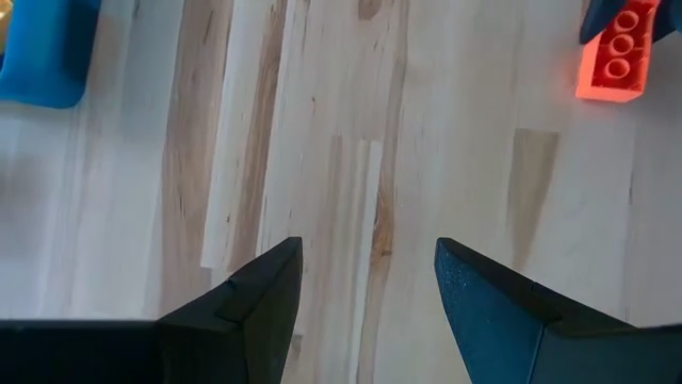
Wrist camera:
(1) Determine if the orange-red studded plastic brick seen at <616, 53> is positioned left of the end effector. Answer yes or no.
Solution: No
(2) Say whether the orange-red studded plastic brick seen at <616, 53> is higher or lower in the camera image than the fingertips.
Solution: Higher
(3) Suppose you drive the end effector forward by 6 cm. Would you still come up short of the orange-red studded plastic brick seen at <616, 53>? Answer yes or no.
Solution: Yes
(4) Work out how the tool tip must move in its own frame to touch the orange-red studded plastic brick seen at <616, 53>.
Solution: 16.6 cm right, then 6.6 cm up, then 14.3 cm forward
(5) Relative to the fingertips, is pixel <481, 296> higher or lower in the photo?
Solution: Lower
